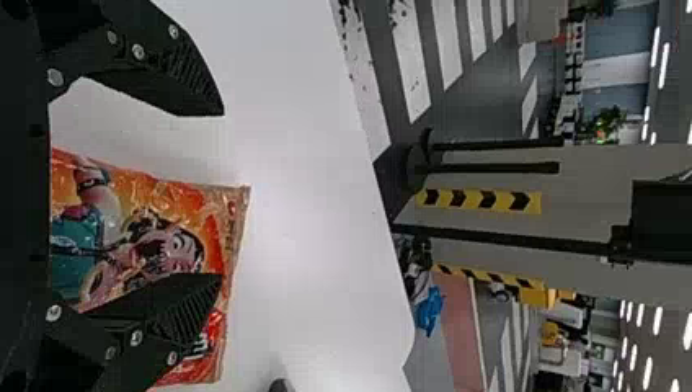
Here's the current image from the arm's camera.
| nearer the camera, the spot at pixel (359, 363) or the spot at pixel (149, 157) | the spot at pixel (149, 157) |
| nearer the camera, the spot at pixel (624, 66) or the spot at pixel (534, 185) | the spot at pixel (534, 185) |
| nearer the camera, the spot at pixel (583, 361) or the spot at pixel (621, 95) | the spot at pixel (583, 361) |
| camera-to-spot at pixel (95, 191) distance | 0.22 m |
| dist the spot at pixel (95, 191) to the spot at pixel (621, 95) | 15.20 m |
